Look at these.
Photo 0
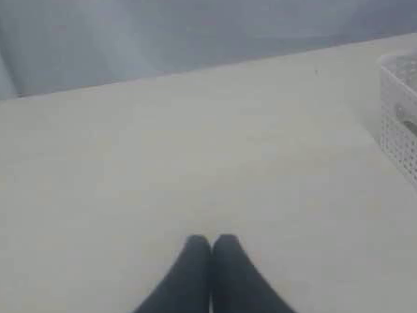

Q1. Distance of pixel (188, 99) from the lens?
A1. 588 millimeters

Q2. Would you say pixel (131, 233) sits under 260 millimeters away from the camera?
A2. no

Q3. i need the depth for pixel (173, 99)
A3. 593 millimeters

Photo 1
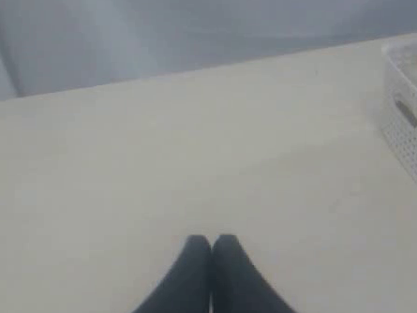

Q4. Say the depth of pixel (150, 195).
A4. 434 millimeters

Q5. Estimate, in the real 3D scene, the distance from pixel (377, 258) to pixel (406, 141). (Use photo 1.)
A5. 123 millimeters

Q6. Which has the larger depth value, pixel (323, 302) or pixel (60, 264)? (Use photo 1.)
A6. pixel (60, 264)

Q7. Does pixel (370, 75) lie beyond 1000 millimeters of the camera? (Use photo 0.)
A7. no

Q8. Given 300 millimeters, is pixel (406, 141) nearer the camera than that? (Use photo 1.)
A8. no

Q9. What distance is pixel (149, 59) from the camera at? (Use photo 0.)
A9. 713 millimeters

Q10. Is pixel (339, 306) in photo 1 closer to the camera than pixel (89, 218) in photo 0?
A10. yes

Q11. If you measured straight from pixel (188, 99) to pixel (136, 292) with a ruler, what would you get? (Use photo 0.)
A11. 302 millimeters

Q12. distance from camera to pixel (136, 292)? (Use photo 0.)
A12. 343 millimeters

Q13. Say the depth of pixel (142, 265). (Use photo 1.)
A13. 363 millimeters

